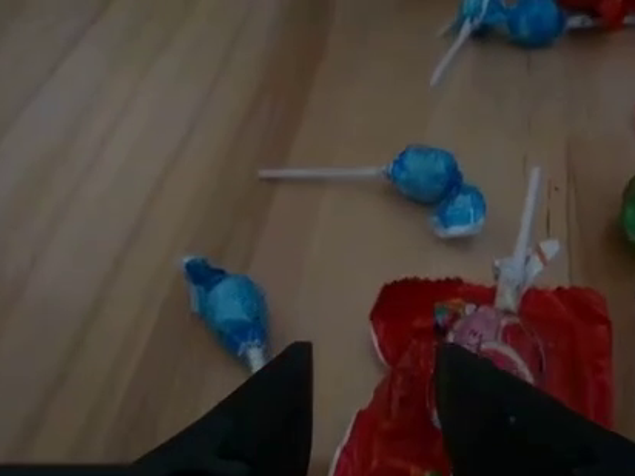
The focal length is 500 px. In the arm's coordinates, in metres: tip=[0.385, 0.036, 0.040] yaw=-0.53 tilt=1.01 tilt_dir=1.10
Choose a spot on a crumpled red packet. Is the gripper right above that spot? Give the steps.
Crumpled red packet: pixel (396, 424)
Spot straight below the gripper: (384, 415)
Error right in the picture ≈ 0.003 m
Error up in the picture ≈ -0.003 m
Picture right, in the arm's axes = (cos(yaw), sin(yaw)) = (cos(-0.53), sin(-0.53)) = (0.863, -0.506)
Picture up, in the arm's axes = (-sin(yaw), cos(yaw)) = (0.506, 0.863)
Move = error right * picture right + error up * picture up = 0.003 * (0.863, -0.506) + (-0.003) * (0.506, 0.863) = (0.001, -0.004) m
Target = tip + move = (0.385, 0.036) + (0.001, -0.004) = (0.386, 0.032) m
Length of the move = sqrt(0.001^2 + (-0.004)^2) = 0.004 m
Lined up (within 0.02 m)? 0.004 < 0.02, so yes
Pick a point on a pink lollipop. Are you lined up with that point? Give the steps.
Pink lollipop: pixel (493, 333)
Spot straight below the gripper: (384, 415)
Error right in the picture ≈ 0.029 m
Error up in the picture ≈ 0.016 m
Picture right, in the arm's axes = (cos(yaw), sin(yaw)) = (cos(-0.53), sin(-0.53)) = (0.863, -0.506)
Picture up, in the arm's axes = (-sin(yaw), cos(yaw)) = (0.506, 0.863)
Move = error right * picture right + error up * picture up = 0.029 * (0.863, -0.506) + 0.016 * (0.506, 0.863) = (0.033, -0.001) m
Target = tip + move = (0.385, 0.036) + (0.033, -0.001) = (0.418, 0.035) m
Length of the move = sqrt(0.033^2 + (-0.001)^2) = 0.033 m
Lined up (within 0.02 m)? 0.033 >= 0.02, so no
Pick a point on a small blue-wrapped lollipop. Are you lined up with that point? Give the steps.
Small blue-wrapped lollipop: pixel (225, 305)
Spot straight below the gripper: (384, 415)
Error right in the picture ≈ -0.046 m
Error up in the picture ≈ 0.035 m
Picture right, in the arm's axes = (cos(yaw), sin(yaw)) = (cos(-0.53), sin(-0.53)) = (0.863, -0.506)
Picture up, in the arm's axes = (-sin(yaw), cos(yaw)) = (0.506, 0.863)
Move = error right * picture right + error up * picture up = -0.046 * (0.863, -0.506) + 0.035 * (0.506, 0.863) = (-0.022, 0.053) m
Target = tip + move = (0.385, 0.036) + (-0.022, 0.053) = (0.363, 0.089) m
Length of the move = sqrt((-0.022)^2 + 0.053^2) = 0.057 m
Lined up (within 0.02 m)? 0.057 >= 0.02, so no
